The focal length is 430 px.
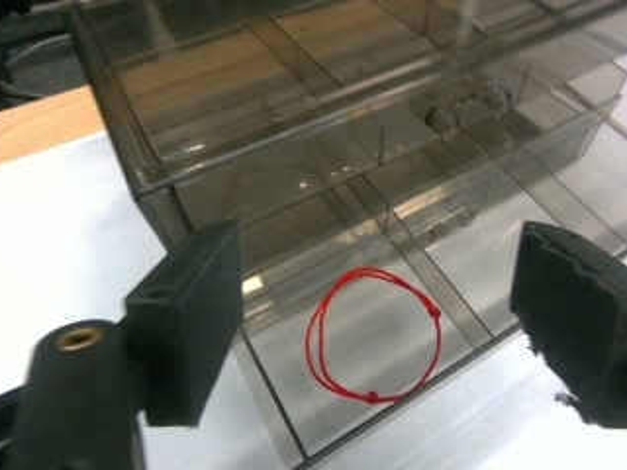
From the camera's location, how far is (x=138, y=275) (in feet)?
0.746

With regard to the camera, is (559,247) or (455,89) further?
(455,89)

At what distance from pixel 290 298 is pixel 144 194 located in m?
0.099

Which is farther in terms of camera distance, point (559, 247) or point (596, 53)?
point (596, 53)

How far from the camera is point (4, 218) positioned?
10.12 inches

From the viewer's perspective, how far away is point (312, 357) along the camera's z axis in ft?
0.638

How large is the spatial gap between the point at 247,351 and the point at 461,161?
0.131m

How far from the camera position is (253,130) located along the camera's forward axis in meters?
0.128

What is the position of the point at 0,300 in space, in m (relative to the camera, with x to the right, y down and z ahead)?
(-0.158, 0.033, 0.224)

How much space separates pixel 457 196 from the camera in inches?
8.11

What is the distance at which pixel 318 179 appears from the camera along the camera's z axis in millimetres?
151

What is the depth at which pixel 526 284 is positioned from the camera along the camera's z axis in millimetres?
91

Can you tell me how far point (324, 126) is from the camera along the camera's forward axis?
133mm

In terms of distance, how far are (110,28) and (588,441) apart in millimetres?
263

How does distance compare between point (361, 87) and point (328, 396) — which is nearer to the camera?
point (361, 87)

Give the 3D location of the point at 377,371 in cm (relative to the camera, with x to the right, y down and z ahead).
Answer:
(2.8, 6.1, 18.8)

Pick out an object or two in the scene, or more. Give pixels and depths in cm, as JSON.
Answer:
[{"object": "pulled-out drawer", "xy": [473, 294], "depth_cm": 20.6}]

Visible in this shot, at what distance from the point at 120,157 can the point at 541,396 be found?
185 millimetres
